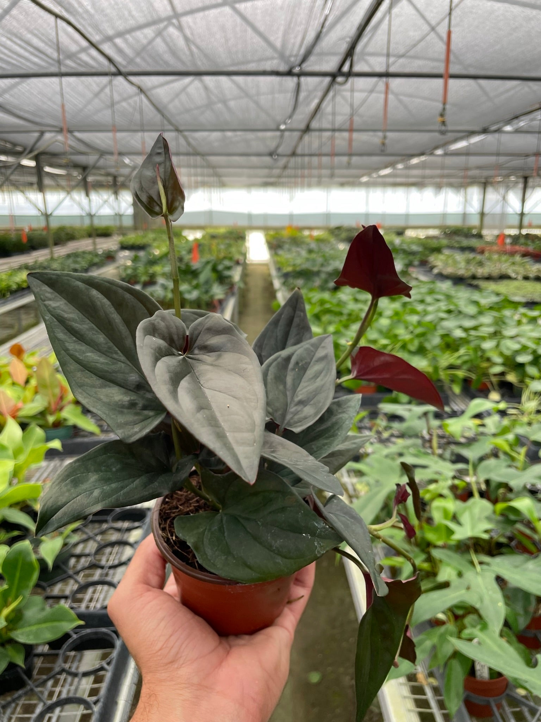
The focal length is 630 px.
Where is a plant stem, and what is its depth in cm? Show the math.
Location: (173, 266)
Edge pixels: (167, 215), (179, 318)
Apparent size = sqrt((179 - 167)^2 + (318 - 215)^2) = 104 px
Real size ≈ 7.5 cm
Depth = focal length * real size / apparent size = 630 * 7.5 / 104 = 45.4 cm
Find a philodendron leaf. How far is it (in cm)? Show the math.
Location: (207, 385)
Edge pixels: (159, 311), (257, 473)
Apparent size = sqrt((257 - 159)^2 + (473 - 311)^2) = 189 px
Real size ≈ 11.4 cm
Depth = focal length * real size / apparent size = 630 * 11.4 / 189 = 38.0 cm
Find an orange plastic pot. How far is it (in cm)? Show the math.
Location: (225, 594)
Edge pixels: (156, 544), (273, 620)
Apparent size = sqrt((273 - 156)^2 + (620 - 544)^2) = 140 px
Real size ≈ 11.9 cm
Depth = focal length * real size / apparent size = 630 * 11.9 / 140 = 53.5 cm
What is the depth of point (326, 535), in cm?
44.1
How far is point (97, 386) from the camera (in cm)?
44.2
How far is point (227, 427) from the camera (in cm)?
35.2
